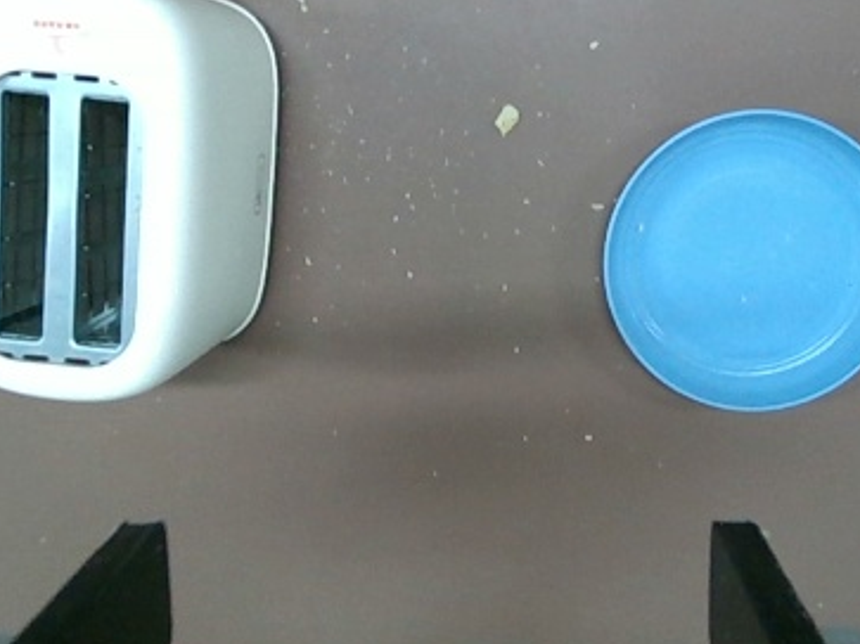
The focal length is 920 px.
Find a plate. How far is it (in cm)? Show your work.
Location: (759, 233)
Edge pixels: (756, 110), (756, 408)
Size in the image = 408 − 110 = 298 px
True size ≈ 19.8 cm
Distance from the camera = focal length × true size ÷ size in the image = 920 × 19.8 ÷ 298 = 61.1 cm
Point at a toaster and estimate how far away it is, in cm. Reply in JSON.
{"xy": [100, 195], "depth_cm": 49.5}
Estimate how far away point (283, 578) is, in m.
0.655
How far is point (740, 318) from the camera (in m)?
0.615
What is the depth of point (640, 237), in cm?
60.9
